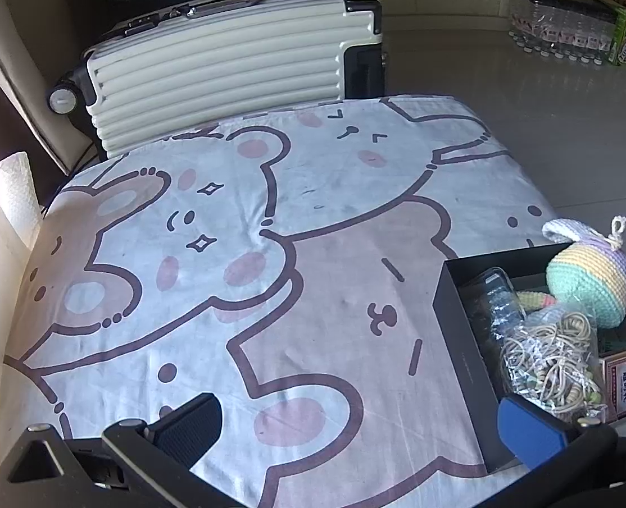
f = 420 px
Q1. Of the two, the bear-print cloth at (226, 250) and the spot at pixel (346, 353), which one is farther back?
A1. bear-print cloth at (226, 250)

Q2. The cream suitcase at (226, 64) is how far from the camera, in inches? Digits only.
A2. 23.1

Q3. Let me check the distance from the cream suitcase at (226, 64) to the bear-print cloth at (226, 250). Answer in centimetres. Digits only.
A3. 30.7

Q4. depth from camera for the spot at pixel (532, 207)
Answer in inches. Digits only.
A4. 18.8

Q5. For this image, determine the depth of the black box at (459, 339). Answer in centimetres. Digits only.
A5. 32.6

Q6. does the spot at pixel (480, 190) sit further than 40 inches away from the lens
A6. No.

